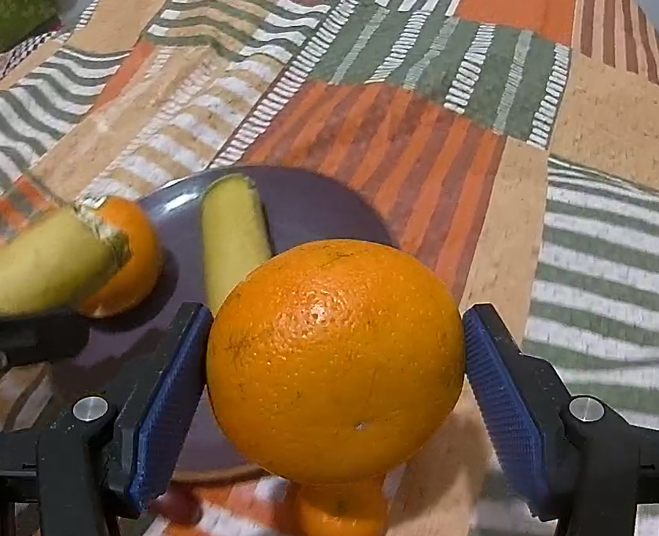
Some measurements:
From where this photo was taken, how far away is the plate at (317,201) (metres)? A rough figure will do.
About 0.27m.

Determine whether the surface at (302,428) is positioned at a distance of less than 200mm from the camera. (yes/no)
Yes.

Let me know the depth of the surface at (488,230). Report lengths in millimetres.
About 258mm.

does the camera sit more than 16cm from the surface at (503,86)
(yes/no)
Yes.

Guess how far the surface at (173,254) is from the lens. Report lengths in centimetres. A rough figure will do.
About 27cm.

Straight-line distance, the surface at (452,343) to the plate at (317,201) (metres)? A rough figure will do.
About 0.18m.

